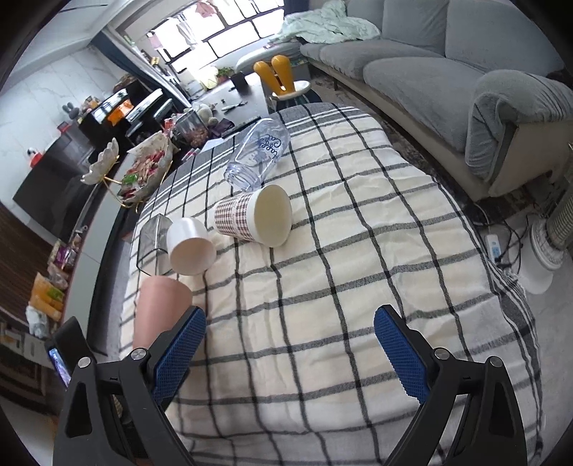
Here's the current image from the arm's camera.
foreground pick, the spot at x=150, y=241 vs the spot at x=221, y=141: spot at x=150, y=241
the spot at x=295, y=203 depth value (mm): 300
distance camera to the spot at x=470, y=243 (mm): 183
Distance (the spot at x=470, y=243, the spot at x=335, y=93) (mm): 1712
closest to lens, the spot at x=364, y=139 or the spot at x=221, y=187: spot at x=364, y=139
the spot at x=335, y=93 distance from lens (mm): 1401
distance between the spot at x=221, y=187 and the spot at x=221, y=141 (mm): 416
